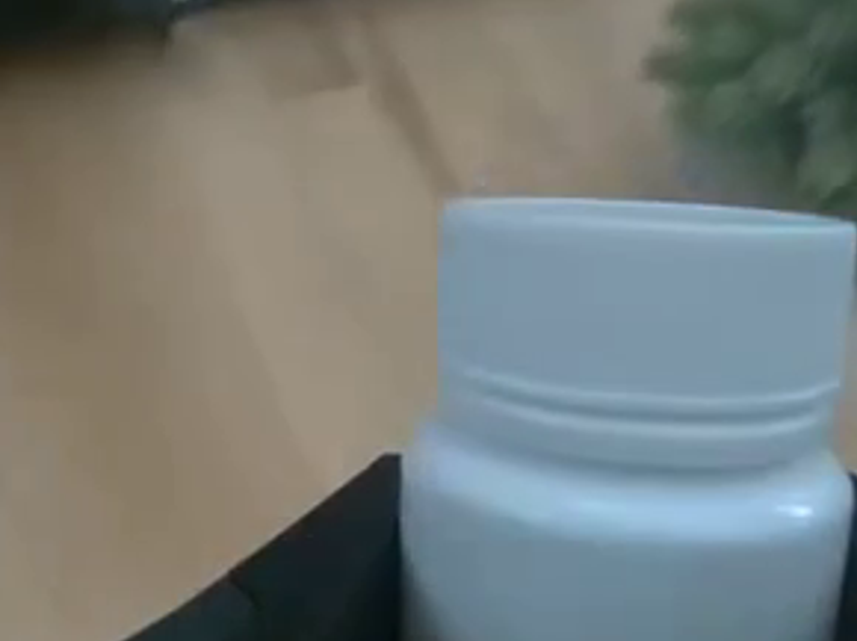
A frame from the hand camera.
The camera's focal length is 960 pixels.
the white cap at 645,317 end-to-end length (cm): 3
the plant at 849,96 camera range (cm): 33
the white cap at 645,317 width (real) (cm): 2
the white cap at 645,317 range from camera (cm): 8
